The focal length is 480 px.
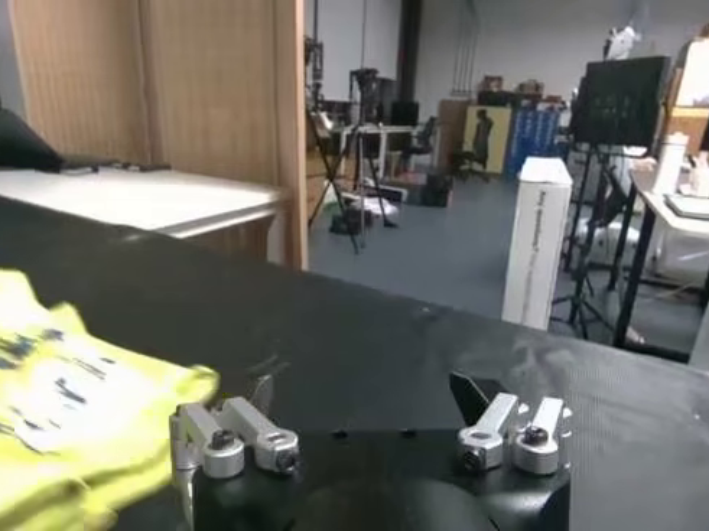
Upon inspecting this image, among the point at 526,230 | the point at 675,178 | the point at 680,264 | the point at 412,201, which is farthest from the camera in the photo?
the point at 412,201

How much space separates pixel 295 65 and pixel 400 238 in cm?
274.4

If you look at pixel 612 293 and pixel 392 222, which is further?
pixel 392 222

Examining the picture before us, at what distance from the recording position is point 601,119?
2.021 meters

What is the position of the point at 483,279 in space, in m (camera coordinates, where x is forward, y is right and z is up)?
(3.107, 0.831, -0.089)

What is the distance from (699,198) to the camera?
146.1cm

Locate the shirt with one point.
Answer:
(7, 390)

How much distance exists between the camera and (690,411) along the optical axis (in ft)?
1.376

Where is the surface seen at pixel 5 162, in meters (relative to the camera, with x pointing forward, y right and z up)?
(1.575, -1.190, 0.352)

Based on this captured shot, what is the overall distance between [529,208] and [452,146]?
5.599 m

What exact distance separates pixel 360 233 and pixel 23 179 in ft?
9.241

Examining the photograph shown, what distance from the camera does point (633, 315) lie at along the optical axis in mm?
2628

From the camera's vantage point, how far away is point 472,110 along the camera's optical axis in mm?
6284

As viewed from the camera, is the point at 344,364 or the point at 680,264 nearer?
the point at 344,364

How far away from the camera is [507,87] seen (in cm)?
634.3

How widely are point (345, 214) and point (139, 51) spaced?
85.87 inches

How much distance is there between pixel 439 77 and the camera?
6570mm

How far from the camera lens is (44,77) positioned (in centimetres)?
183.2
